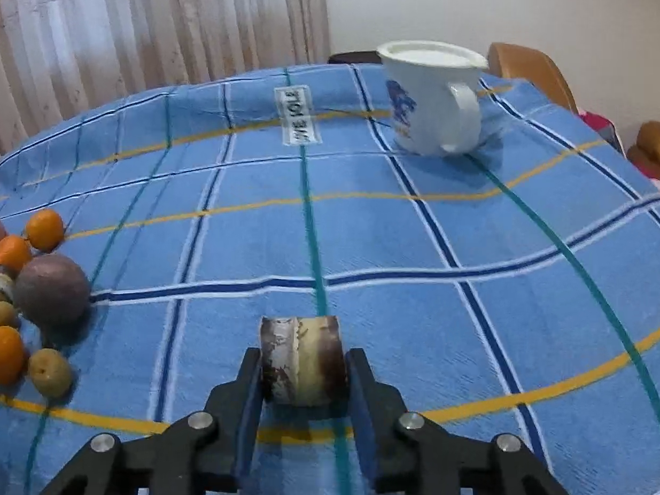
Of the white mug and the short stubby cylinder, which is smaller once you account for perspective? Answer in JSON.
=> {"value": "short stubby cylinder"}
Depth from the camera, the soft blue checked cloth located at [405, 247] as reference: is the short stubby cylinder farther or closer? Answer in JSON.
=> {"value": "closer"}
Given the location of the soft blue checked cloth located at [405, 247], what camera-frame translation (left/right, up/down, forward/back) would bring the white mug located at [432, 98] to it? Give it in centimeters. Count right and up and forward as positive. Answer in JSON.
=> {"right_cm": -5, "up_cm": -13, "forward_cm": -4}
